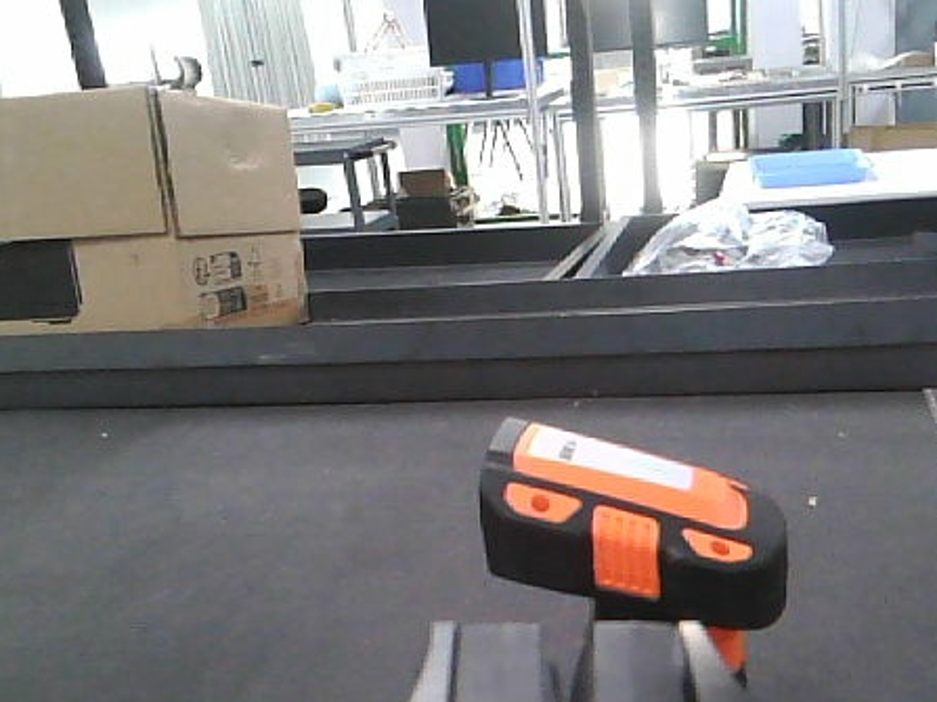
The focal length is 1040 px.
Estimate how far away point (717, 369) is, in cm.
87.9
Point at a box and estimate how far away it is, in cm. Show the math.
Position in the image: (135, 206)
Opposite edges: (90, 90), (100, 329)
Size in pixels = √((100 − 90)² + (329 − 90)²) = 239 px
Real size ≈ 21.9 cm
Distance = focal length × real size / size in pixels = 1040 × 21.9 / 239 = 95.3 cm
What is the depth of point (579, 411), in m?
0.880
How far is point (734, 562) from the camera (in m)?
0.320
